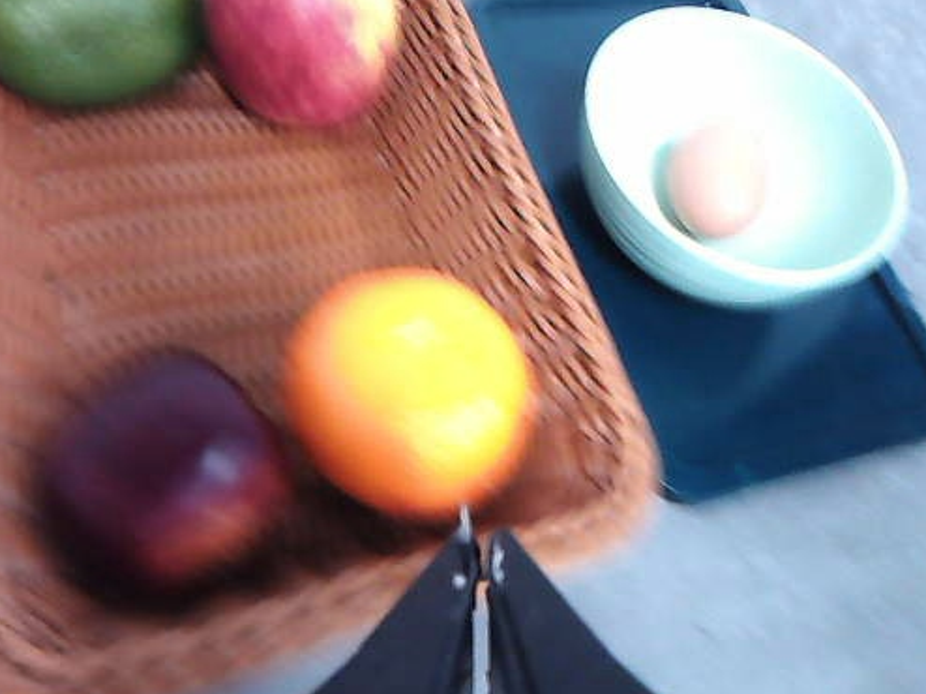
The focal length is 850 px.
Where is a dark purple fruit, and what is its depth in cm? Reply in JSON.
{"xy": [164, 477], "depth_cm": 22.2}
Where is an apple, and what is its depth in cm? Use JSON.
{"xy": [300, 10], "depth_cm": 29.8}
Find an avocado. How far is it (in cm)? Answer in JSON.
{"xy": [79, 19], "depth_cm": 29.5}
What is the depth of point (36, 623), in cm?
20.8
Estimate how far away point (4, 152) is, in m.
0.30
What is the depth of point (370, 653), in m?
0.09
